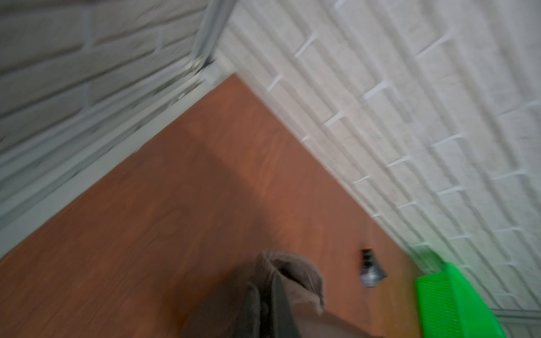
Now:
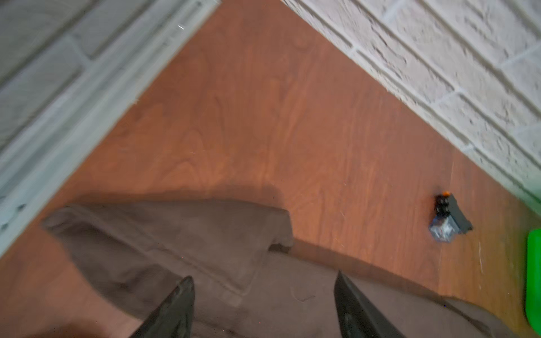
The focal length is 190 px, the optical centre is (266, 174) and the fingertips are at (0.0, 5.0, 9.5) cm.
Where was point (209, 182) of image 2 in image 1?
[199, 230]
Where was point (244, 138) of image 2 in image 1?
[231, 193]
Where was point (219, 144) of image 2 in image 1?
[210, 196]
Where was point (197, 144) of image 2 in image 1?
[191, 194]
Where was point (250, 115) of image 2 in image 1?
[235, 175]
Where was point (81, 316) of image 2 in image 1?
out of view
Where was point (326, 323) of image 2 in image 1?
out of view
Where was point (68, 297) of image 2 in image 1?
out of view
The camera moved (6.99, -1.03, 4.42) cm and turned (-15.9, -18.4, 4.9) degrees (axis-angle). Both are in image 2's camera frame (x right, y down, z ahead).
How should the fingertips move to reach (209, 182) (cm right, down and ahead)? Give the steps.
In image 1: (199, 230)
Lens distortion: small
Corrected for the turn = (199, 230) rotated by (15.9, 18.4, -4.9) degrees = (267, 176)
Disparity in x = 267 - 209 = 58 px
Pixels from centre = 267 - 266 = 1 px
Depth = (focal length × move right - pixels from centre × move ahead) / disparity = (190 × 6.99 - 1 × 4.42) / 58 = (1328.1 - 4.42) / 58 = 1323.68 / 58 = 22.8 cm
Right of the camera = (x - centre x) × depth / focal length = (209 - 266) × 22.8 / 190 = -6.8 cm
Down from the camera = (y - centre y) × depth / focal length = (182 - 174) × 22.8 / 190 = 1.0 cm
From the fingertips = (right, down, depth) - fingertips = (-6.8, 1.0, 22.8) - (0.0, 5.0, 9.5) = (-6.8, -4.0, 13.3) cm
Between the fingers? no
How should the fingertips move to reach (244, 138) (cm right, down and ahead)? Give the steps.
In image 1: (231, 193)
Lens distortion: small
Corrected for the turn = (231, 193) rotated by (15.9, 18.4, -4.9) degrees = (292, 140)
Disparity in x = 292 - 244 = 48 px
Pixels from centre = 292 - 266 = 26 px
Depth = (focal length × move right - pixels from centre × move ahead) / disparity = (190 × 6.99 - 26 × 4.42) / 48 = (1328.1 - 114.92) / 48 = 1213.18 / 48 = 25.3 cm
Right of the camera ≈ -2.9 cm
Down from the camera ≈ -4.4 cm
From the fingertips = (right, down, depth) - fingertips = (-2.9, -4.4, 25.3) - (0.0, 5.0, 9.5) = (-2.9, -9.4, 15.8) cm
Between the fingers? no
